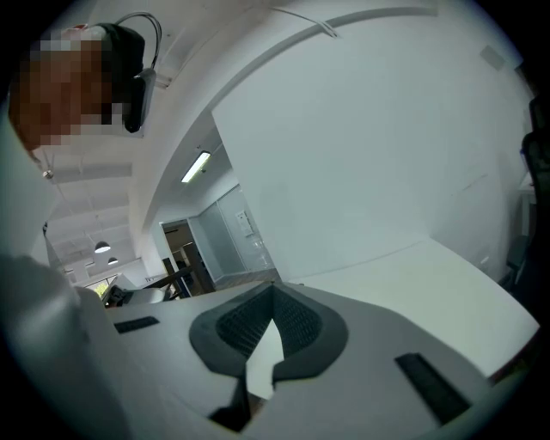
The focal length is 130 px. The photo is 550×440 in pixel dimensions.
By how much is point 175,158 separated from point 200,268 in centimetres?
146.3

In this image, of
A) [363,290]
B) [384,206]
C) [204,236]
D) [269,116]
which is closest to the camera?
[363,290]

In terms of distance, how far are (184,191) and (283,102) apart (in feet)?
17.595

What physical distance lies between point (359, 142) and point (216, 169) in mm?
4191

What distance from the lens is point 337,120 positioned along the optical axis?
518 millimetres

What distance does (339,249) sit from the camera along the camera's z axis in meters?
0.632

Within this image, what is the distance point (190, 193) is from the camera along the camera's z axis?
15.378ft

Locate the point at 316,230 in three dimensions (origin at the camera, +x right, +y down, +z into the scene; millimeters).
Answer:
(227, 67, 673)

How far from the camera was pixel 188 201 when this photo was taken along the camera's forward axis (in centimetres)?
460.9

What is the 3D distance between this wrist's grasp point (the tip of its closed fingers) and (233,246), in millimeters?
4632

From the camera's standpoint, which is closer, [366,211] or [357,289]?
[357,289]

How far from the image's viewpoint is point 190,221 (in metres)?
4.664

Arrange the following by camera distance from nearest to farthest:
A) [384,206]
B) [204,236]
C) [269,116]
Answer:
[384,206], [269,116], [204,236]

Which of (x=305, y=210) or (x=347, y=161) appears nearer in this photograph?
(x=347, y=161)

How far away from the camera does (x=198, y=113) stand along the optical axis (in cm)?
86.5

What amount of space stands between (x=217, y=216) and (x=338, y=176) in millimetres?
4505

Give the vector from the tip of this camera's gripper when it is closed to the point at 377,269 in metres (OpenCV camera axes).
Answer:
(0.475, 0.179, 0.366)

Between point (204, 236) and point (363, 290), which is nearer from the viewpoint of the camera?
point (363, 290)

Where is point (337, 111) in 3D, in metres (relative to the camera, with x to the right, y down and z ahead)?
(0.318, -0.541, 0.505)

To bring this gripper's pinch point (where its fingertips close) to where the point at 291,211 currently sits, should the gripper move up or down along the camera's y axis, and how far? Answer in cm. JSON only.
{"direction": "up", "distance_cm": 8.9}

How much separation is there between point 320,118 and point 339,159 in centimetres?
24.2

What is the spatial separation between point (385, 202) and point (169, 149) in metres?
2.019

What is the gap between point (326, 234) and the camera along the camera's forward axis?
2.135 feet

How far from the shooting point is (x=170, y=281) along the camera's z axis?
121.1 centimetres

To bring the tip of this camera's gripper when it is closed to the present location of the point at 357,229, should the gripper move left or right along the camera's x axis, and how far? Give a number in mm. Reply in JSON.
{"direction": "right", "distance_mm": 418}

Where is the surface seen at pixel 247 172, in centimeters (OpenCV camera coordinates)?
(-17.7, -29.8, 80.4)

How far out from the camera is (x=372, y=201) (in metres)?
0.525
